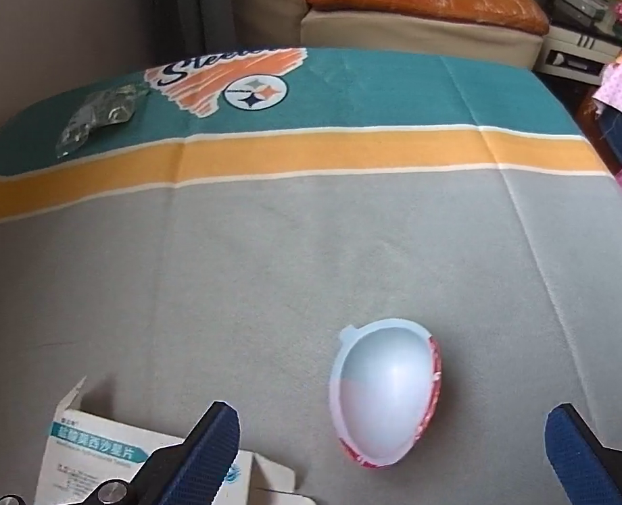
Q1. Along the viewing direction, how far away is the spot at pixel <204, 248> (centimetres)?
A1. 25.8 cm

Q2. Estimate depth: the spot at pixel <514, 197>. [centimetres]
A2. 28.2 cm

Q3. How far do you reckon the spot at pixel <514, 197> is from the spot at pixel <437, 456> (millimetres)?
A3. 198 mm

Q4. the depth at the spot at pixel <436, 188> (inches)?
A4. 11.3 in

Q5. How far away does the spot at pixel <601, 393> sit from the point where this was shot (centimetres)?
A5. 19.0 cm

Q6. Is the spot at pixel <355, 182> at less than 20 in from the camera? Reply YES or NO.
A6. YES

